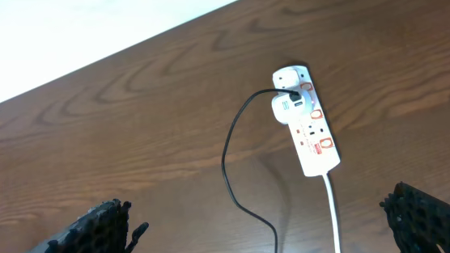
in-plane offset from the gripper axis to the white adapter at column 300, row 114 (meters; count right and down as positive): +0.088, +0.112
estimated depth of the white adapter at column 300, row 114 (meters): 0.456
